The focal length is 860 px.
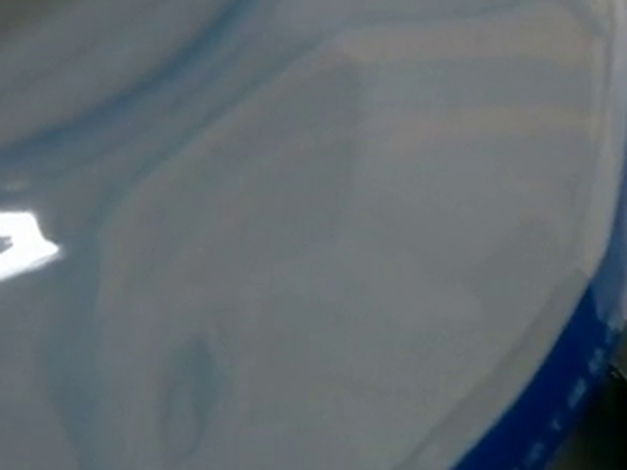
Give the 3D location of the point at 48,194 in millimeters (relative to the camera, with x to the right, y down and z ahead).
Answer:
(-62, -10, 204)

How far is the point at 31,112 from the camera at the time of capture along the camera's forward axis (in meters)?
0.210

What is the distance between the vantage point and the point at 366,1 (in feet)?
0.676

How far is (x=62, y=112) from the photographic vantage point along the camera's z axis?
0.210m

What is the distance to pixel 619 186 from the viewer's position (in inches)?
7.87

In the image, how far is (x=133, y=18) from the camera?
0.211 meters

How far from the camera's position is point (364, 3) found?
20.6cm

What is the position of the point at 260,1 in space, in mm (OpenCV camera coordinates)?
(-13, -59, 212)

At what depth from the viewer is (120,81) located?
0.210 meters

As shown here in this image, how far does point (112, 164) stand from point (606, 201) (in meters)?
0.117

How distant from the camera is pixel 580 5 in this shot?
0.204 meters

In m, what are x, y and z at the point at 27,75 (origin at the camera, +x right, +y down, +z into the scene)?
(-0.070, -0.040, 0.211)

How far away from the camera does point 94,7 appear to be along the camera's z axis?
8.49 inches
